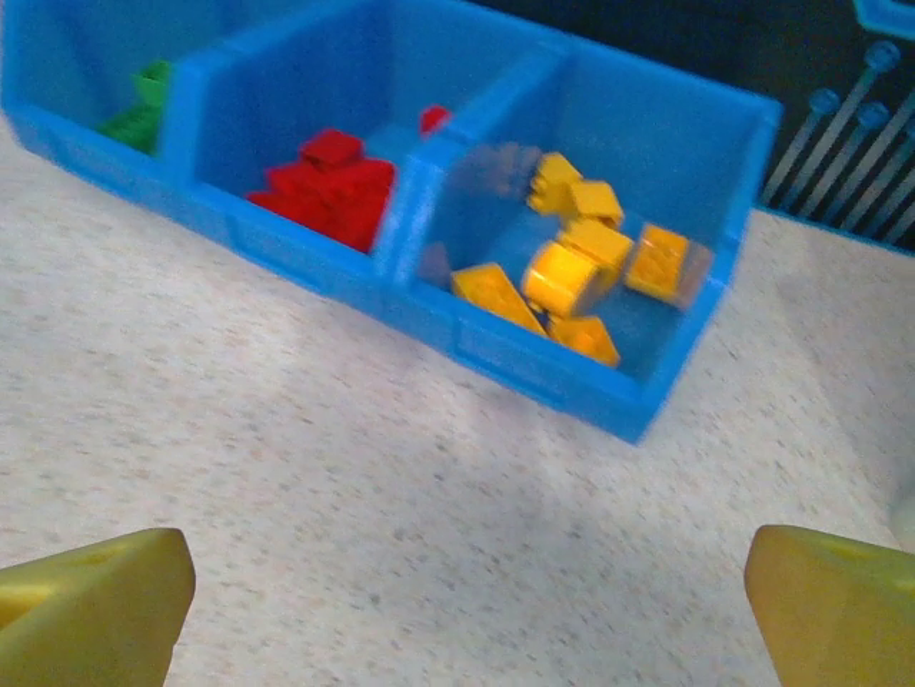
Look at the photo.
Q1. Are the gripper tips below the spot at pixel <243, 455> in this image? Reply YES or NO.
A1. YES

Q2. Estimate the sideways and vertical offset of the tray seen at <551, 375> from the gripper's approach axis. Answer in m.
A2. right 0.044 m; down 0.066 m

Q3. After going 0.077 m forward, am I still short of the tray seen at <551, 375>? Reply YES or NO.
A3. YES

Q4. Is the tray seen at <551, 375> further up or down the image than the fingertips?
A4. up

